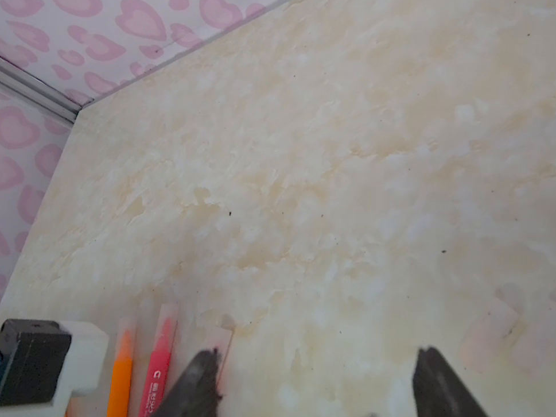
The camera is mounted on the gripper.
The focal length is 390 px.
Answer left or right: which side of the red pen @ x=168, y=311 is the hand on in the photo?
right
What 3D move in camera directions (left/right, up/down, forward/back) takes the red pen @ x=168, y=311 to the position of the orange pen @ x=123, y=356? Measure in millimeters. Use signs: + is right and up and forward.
(-41, -38, 0)
